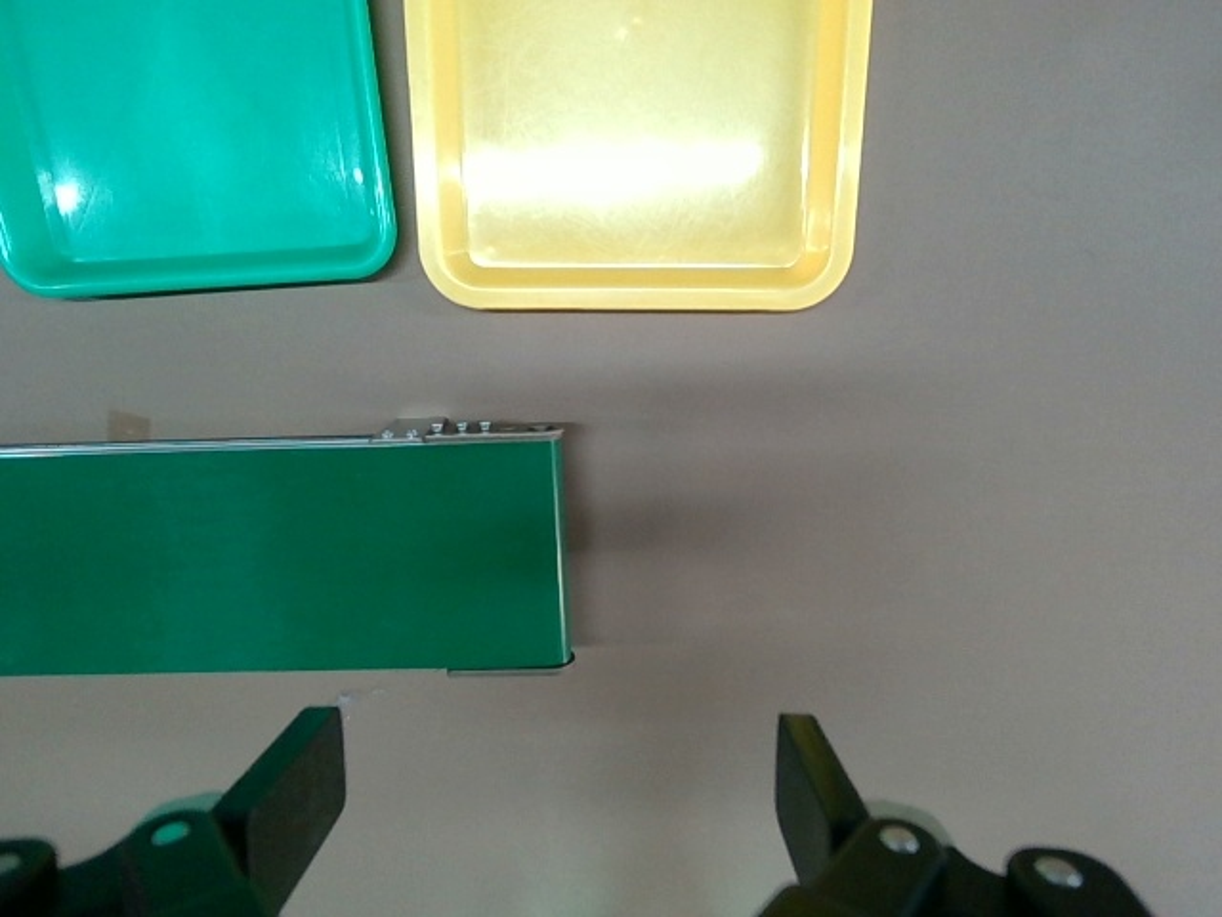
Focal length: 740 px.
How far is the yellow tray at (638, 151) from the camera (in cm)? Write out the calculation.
Real size ~ 26.5 cm
Edges: (415, 155), (860, 155)
Size in the image = 860 - 415 = 445 px
Distance from the camera = focal length * real size / size in the image = 740 * 26.5 / 445 = 44.1 cm
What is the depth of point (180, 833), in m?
0.105
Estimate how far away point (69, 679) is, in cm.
56.5
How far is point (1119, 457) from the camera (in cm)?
50.5
